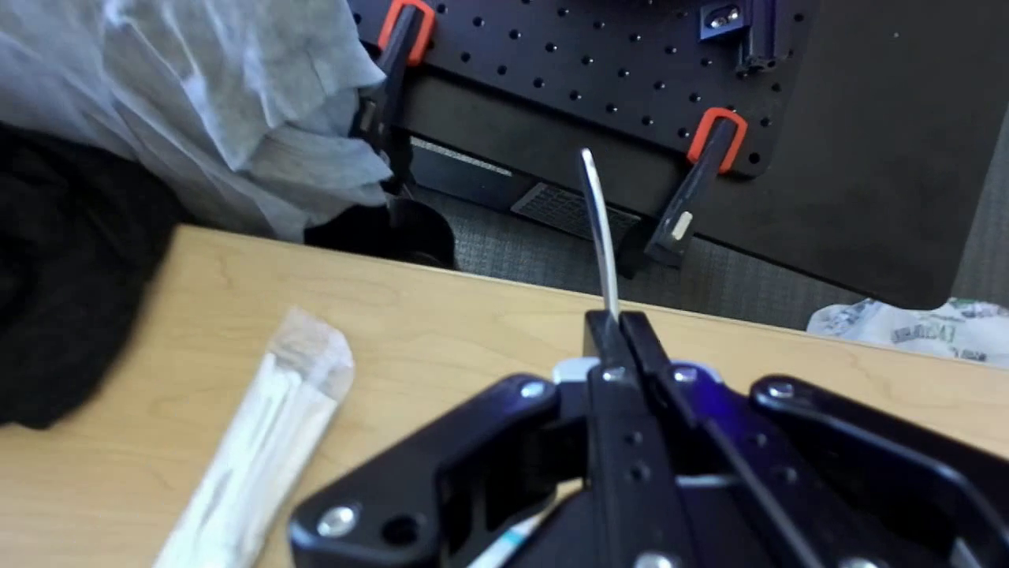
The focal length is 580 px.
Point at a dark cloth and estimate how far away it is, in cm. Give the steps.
Position in the image: (92, 214)
Edge pixels: (93, 148), (93, 392)
Size in the image = 392 - 148 = 244 px
Actual size: about 14.5 cm
Distance from the camera = focal length * actual size / size in the image = 580 * 14.5 / 244 = 34.5 cm
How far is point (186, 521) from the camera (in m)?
0.35
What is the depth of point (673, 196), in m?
0.38
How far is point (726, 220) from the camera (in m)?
0.40
